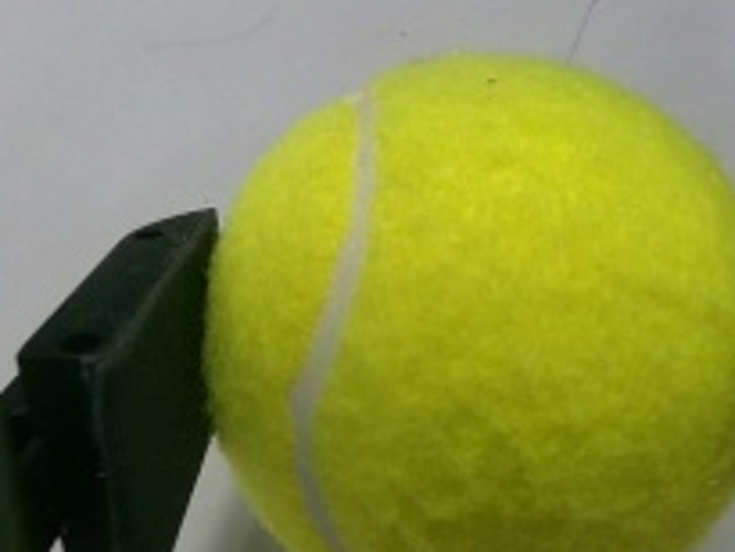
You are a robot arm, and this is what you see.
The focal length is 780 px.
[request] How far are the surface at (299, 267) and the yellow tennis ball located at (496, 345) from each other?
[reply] They're about 2.1 cm apart.
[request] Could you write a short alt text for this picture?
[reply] A close-up of a fuzzy yellow-green tennis ball beside a black gripper finger on a pale grey surface.
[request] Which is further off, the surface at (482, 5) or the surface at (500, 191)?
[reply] Probably the surface at (482, 5).
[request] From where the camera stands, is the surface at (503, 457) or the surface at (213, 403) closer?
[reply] Going with the surface at (503, 457).
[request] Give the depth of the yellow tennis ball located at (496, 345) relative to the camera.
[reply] It's about 7.1 cm away.
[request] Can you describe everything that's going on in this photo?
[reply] A bright yellow-green tennis ball with a pale curved seam fills much of the view, running off the right and bottom edges. A black, angular gripper finger with small holes in it sits against the ball's left side. The background is a plain pale grey surface with a couple of thin, hair-like dark strands on it.
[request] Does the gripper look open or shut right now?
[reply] It looks at least partly open, with the one visible finger against the side of the ball, though the other finger is out of view.
